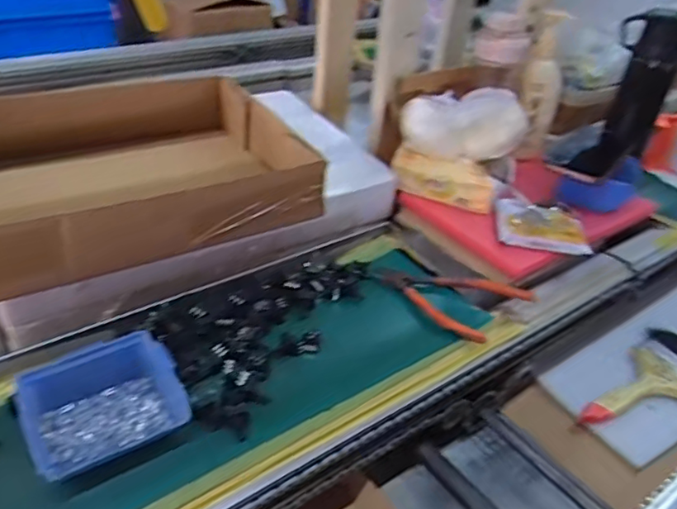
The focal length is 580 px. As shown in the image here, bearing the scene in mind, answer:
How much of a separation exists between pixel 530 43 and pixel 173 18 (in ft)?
5.100

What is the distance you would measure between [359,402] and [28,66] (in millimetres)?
1149

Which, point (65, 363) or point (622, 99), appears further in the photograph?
point (622, 99)

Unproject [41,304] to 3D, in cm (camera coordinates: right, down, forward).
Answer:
(-28.2, 4.7, 55.6)

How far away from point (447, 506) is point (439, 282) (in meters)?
0.224

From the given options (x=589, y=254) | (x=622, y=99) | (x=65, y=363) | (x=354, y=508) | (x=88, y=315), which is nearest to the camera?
(x=65, y=363)

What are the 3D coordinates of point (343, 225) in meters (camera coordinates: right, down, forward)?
(0.007, -0.036, 0.730)

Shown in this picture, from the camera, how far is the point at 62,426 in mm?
451

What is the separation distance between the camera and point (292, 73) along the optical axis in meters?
1.198

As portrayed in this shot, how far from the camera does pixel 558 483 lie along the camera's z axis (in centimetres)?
54.2

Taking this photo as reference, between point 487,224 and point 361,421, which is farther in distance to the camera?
point 487,224

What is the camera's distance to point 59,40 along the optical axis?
1.804m

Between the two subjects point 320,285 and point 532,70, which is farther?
point 532,70

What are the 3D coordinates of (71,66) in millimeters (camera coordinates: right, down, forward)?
(-583, -410, 1276)

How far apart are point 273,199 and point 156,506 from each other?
293mm

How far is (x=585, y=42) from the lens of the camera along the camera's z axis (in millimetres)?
1010

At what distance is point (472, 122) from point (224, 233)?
0.328 m

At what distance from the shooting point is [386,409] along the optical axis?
0.491 m

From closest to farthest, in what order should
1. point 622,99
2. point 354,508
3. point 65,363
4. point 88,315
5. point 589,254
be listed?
point 65,363, point 354,508, point 88,315, point 589,254, point 622,99

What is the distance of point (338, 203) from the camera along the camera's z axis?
71.2cm

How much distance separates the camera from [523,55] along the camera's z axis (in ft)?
2.648

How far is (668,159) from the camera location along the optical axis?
1.039 meters

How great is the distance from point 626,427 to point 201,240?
0.546m
